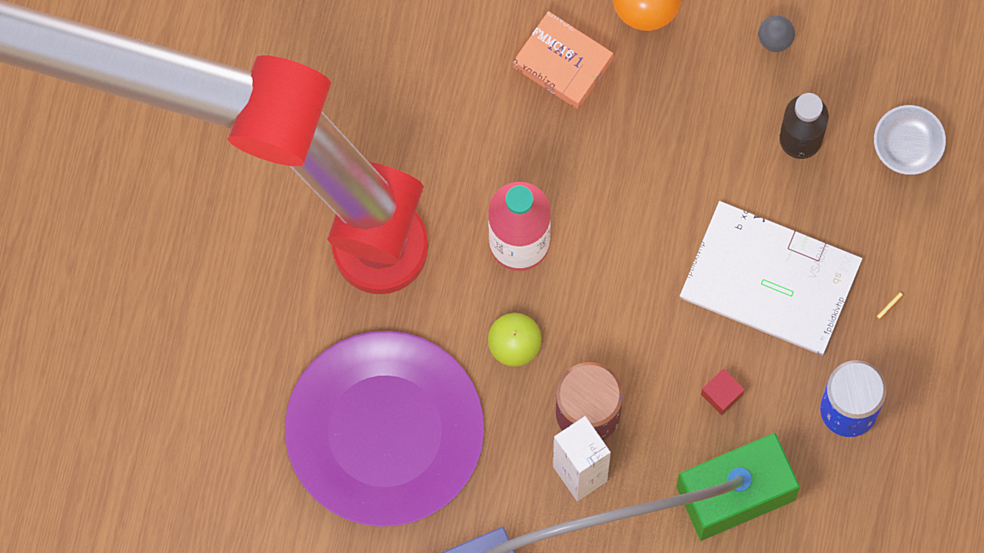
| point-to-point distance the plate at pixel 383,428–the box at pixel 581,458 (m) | 0.29 |
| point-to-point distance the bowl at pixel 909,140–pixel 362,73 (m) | 0.64 |
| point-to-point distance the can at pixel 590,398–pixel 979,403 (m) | 0.46 |
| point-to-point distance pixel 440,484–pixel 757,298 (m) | 0.42 |
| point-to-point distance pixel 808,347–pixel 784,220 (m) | 0.15 |
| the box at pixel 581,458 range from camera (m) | 4.77 |
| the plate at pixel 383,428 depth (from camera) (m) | 4.96 |
